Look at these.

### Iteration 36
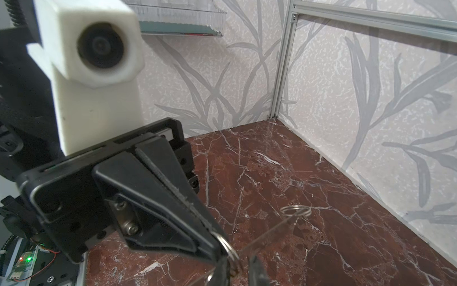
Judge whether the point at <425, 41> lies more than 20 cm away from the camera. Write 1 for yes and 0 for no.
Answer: 1

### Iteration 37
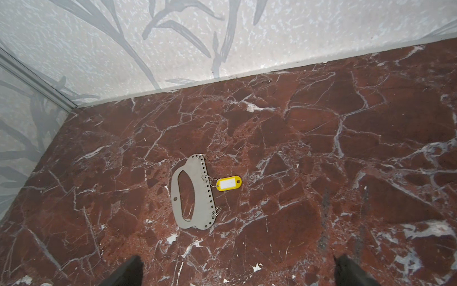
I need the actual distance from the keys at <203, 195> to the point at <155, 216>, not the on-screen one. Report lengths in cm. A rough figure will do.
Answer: About 11 cm apart.
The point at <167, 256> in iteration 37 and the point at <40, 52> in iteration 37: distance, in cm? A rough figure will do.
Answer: ~66 cm
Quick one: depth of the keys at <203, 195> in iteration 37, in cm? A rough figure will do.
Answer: Looks like 36 cm.
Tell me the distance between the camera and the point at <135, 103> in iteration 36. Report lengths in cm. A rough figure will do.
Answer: It's roughly 13 cm from the lens.
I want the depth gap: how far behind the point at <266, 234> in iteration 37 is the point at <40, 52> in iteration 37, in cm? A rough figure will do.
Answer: Around 30 cm deeper.
